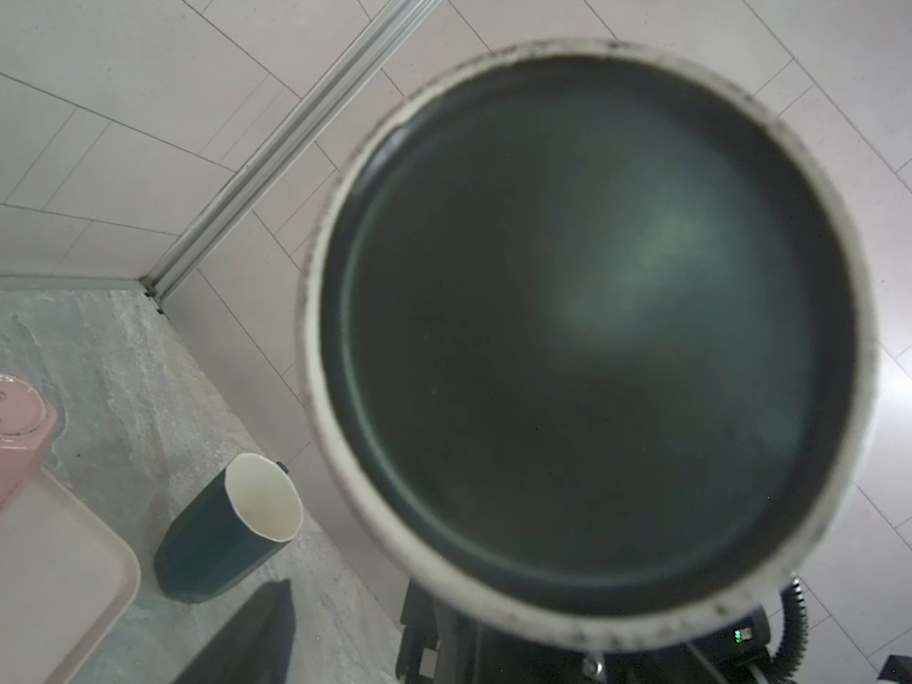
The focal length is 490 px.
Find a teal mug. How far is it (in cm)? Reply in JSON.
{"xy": [240, 518], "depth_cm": 39.1}
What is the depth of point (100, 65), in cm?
43.7
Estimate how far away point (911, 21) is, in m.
0.619
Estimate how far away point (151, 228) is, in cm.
62.9
